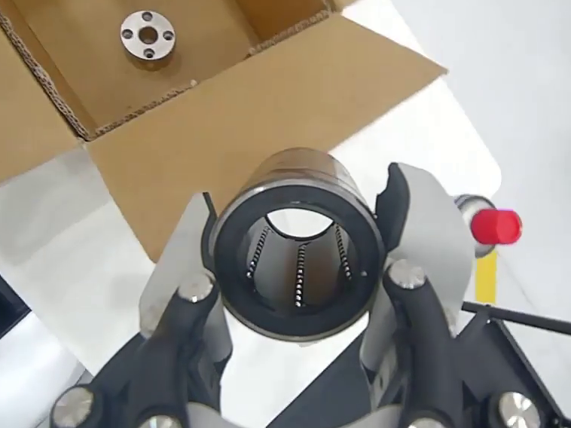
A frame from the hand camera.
Operator: Do you know how wide the round metal flange at (148,35) is, in mm?
Robot: 55 millimetres
Operator: Looking at this photo, what's the depth of the round metal flange at (148,35), in mm?
Robot: 393 millimetres
